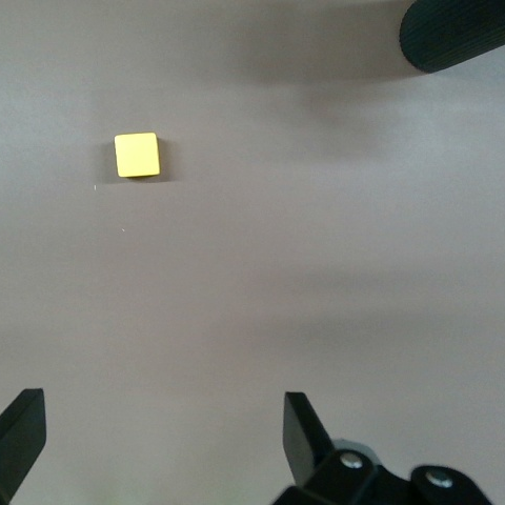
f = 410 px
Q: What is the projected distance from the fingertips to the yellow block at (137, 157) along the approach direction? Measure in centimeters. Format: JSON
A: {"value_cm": 34.2}
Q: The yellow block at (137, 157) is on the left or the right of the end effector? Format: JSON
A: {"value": "left"}
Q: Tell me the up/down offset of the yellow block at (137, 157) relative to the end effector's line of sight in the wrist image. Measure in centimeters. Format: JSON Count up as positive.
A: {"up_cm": 13.7}
